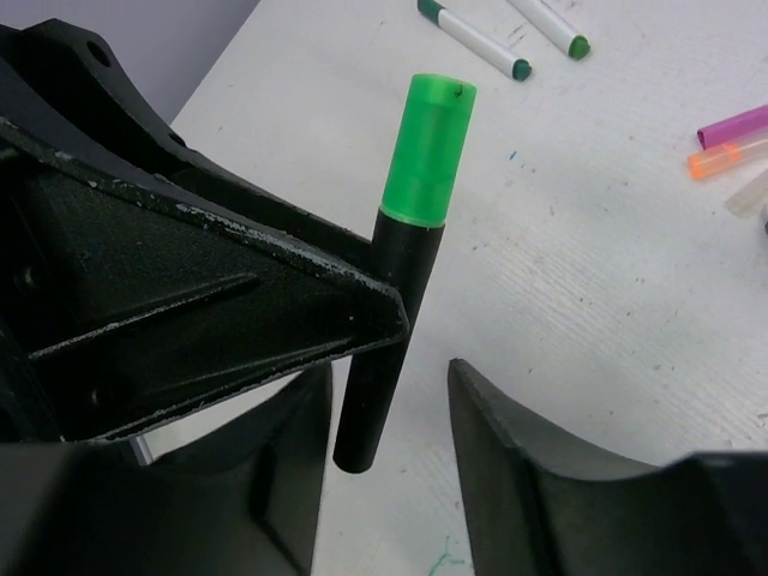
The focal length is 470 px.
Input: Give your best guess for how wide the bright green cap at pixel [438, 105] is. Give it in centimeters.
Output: Somewhere near 1.4 cm.
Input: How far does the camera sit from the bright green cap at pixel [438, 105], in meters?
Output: It's 0.101 m away.
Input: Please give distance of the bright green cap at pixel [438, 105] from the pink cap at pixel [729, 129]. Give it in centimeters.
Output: Just about 20.8 cm.
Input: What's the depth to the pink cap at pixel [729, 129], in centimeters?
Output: The depth is 23.1 cm.
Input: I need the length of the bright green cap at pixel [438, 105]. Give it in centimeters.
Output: Maybe 3.2 cm.
